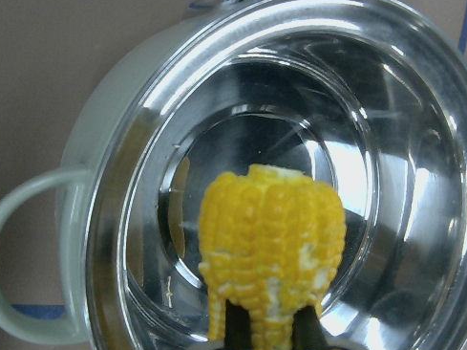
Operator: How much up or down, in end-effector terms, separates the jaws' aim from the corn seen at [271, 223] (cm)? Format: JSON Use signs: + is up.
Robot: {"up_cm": 3.9}
